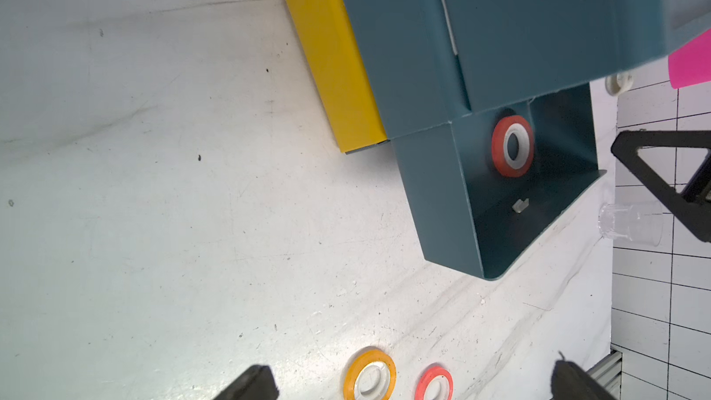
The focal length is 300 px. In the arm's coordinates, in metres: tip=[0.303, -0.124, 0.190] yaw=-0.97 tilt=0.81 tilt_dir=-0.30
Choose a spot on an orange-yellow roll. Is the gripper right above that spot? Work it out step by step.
Orange-yellow roll: at (369, 382)
Spot straight below the gripper: (260, 276)
Gap right in the image: about 0.101 m
Gap up in the image: about -0.114 m
Image right, in the arm's axes = (cos(yaw), sin(yaw)) = (cos(-0.97), sin(-0.97)) = (0.565, -0.825)
Image up, in the arm's axes = (-sin(yaw), cos(yaw)) = (0.825, 0.565)
Move = gap right * image right + gap up * image up = 0.101 * (0.565, -0.825) + (-0.114) * (0.825, 0.565) = (-0.037, -0.148) m
New position = tip + move = (0.303, -0.124) + (-0.037, -0.148) = (0.266, -0.272) m
Distance to move = sqrt((-0.037)^2 + (-0.148)^2) = 0.153 m
Lined up (within 0.02 m)? 0.153 >= 0.02, so no
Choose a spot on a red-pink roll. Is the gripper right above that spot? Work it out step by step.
Red-pink roll: at (433, 391)
Spot straight below the gripper: (260, 276)
Gap right in the image: about 0.192 m
Gap up in the image: about -0.157 m
Image right, in the arm's axes = (cos(yaw), sin(yaw)) = (cos(-0.97), sin(-0.97)) = (0.565, -0.825)
Image up, in the arm's axes = (-sin(yaw), cos(yaw)) = (0.825, 0.565)
Move = gap right * image right + gap up * image up = 0.192 * (0.565, -0.825) + (-0.157) * (0.825, 0.565) = (-0.021, -0.247) m
New position = tip + move = (0.303, -0.124) + (-0.021, -0.247) = (0.282, -0.371) m
Distance to move = sqrt((-0.021)^2 + (-0.247)^2) = 0.248 m
Lined up (within 0.02 m)? 0.248 >= 0.02, so no
